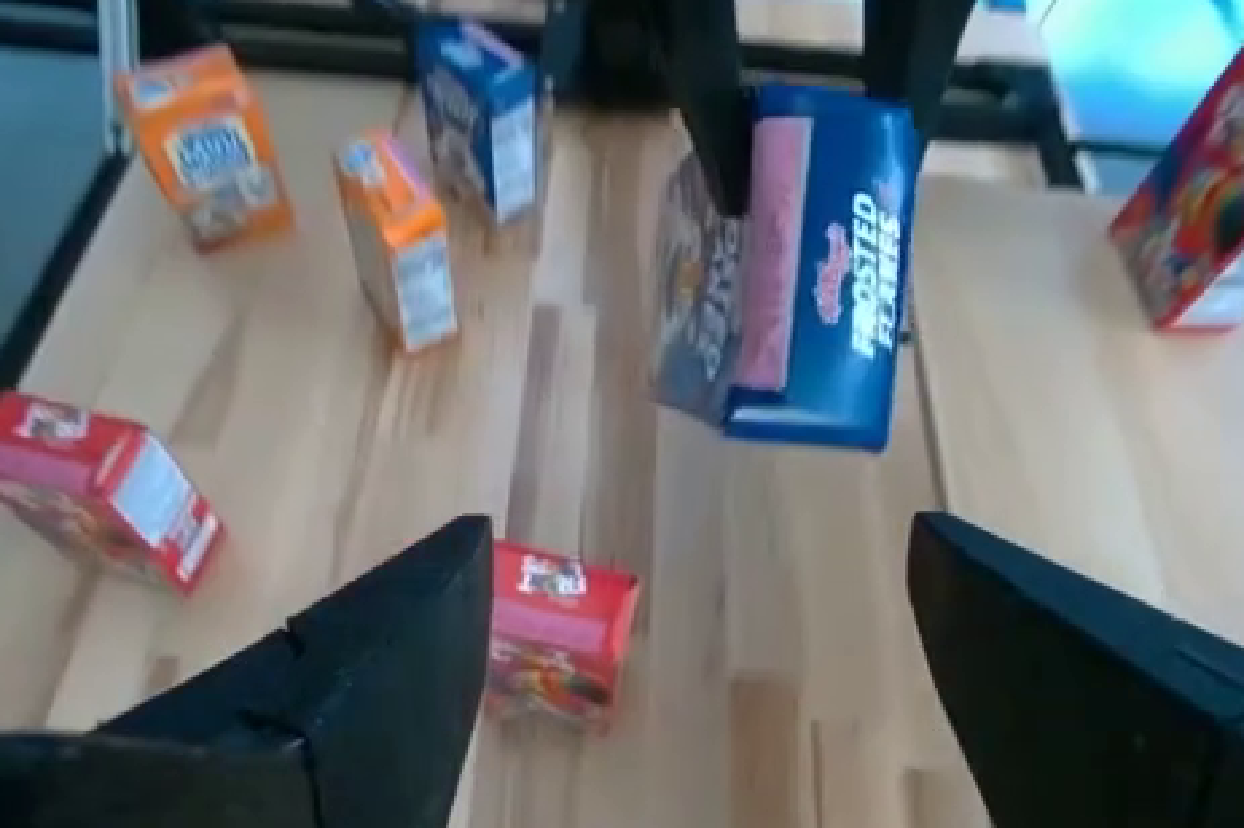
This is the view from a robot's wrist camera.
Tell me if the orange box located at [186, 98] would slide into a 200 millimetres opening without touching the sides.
Yes.

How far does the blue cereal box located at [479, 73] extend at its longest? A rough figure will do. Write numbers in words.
One hundred eighteen millimetres.

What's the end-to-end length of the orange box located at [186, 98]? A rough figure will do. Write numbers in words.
One hundred twenty-five millimetres.

